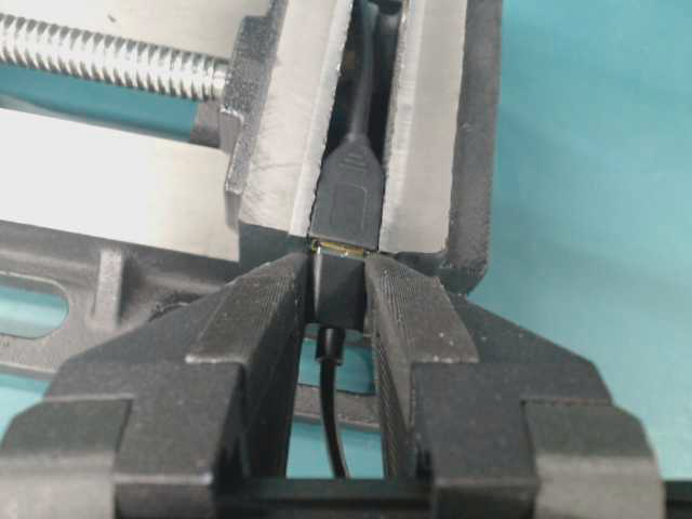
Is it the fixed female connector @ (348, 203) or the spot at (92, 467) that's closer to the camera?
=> The spot at (92, 467)
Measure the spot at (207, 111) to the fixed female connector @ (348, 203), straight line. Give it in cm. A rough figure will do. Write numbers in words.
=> Seven centimetres
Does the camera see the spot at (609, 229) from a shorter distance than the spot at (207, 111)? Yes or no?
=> No
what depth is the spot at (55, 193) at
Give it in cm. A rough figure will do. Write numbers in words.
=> Nineteen centimetres
